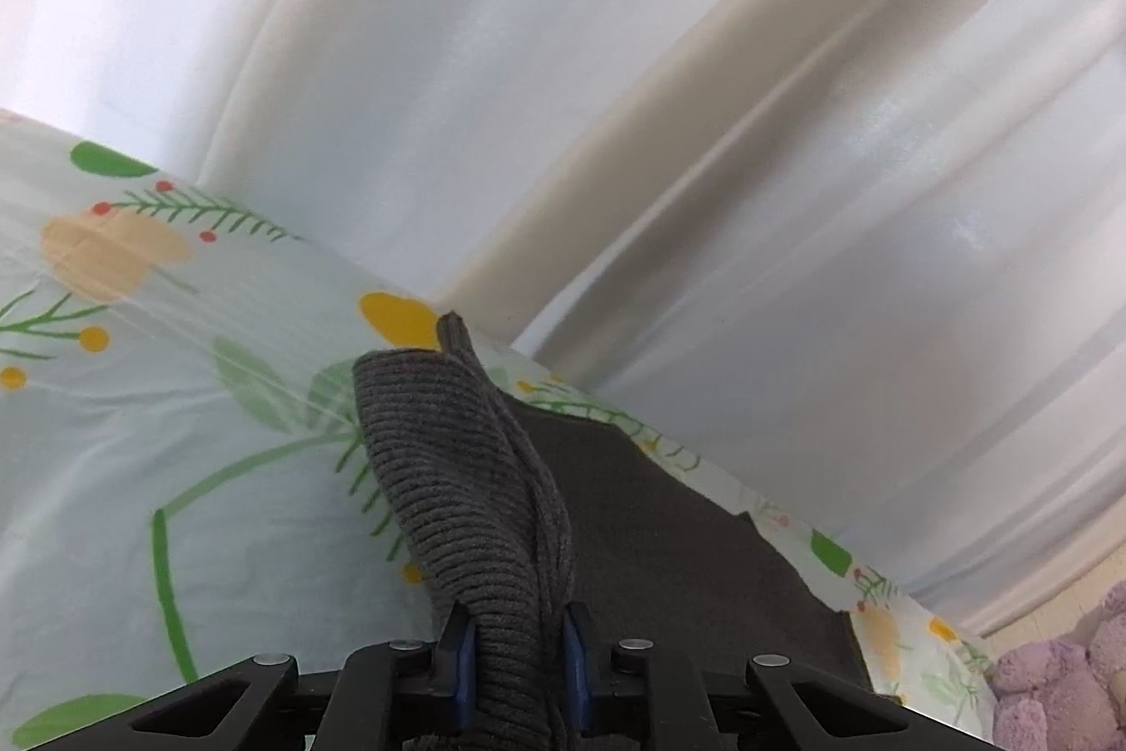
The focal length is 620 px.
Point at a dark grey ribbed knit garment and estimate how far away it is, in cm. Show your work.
Location: (470, 490)
Endpoints: (415, 559), (570, 539)
Size in the image = sqrt((570 - 415)**2 + (559 - 539)**2) = 156 px
Physical size ~ 4.1 cm
Distance from the camera = focal length * physical size / size in the image = 620 * 4.1 / 156 = 16.3 cm
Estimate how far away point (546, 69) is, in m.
0.277
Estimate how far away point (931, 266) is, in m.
0.364
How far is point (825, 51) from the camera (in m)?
0.246
